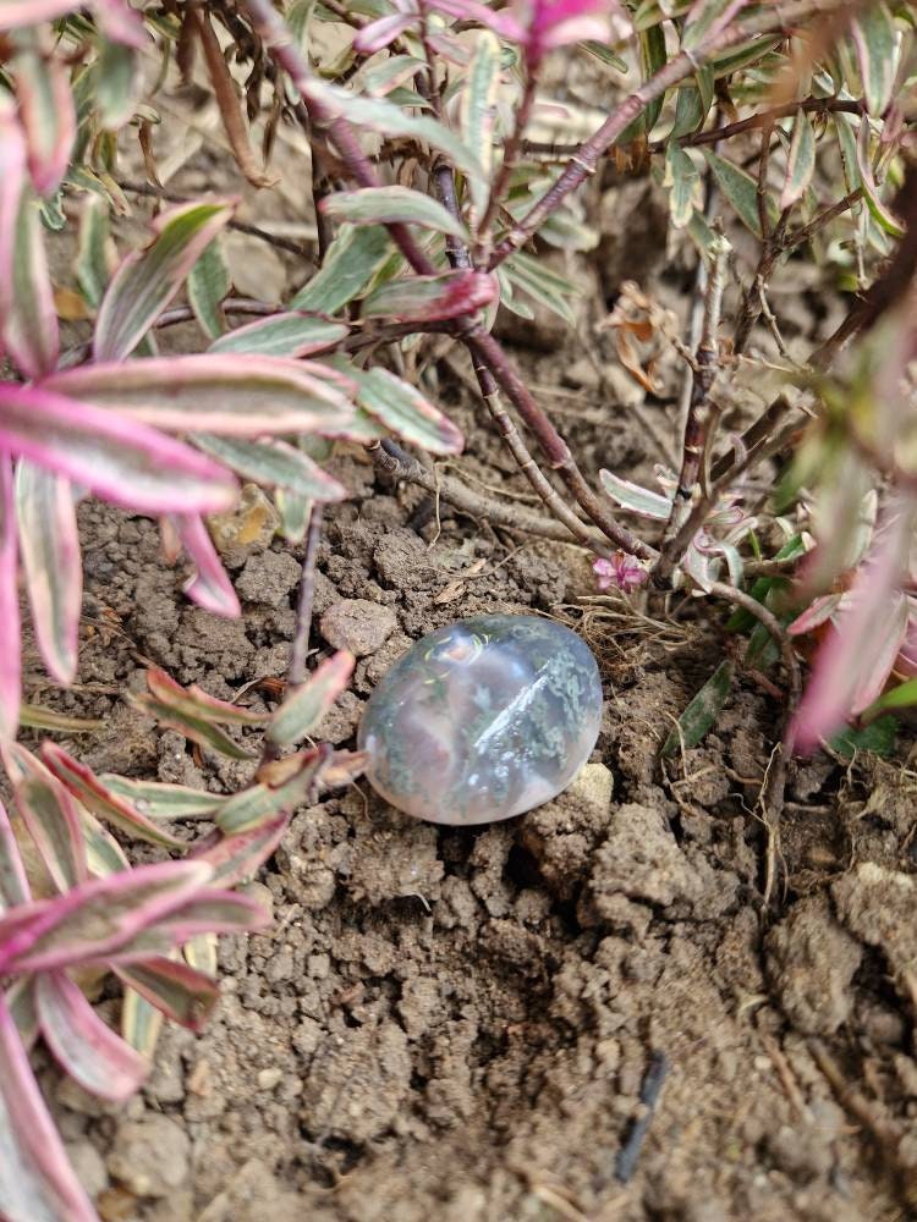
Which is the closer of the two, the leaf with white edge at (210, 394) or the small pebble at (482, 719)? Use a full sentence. For the leaf with white edge at (210, 394) versus the small pebble at (482, 719), closer to the camera is the leaf with white edge.
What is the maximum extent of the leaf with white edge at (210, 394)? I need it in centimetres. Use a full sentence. End to end, the leaf with white edge at (210, 394) spans about 4.3 cm.
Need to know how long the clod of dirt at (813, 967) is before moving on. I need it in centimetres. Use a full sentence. At full length, the clod of dirt at (813, 967) measures close to 2.0 cm.
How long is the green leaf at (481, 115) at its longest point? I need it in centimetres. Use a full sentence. The estimated length of the green leaf at (481, 115) is 2.6 cm.
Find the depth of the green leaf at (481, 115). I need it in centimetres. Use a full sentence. The green leaf at (481, 115) has a depth from the camera of 21.8 cm.
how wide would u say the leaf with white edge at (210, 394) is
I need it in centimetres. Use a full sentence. The leaf with white edge at (210, 394) has a width of 0.9 cm.
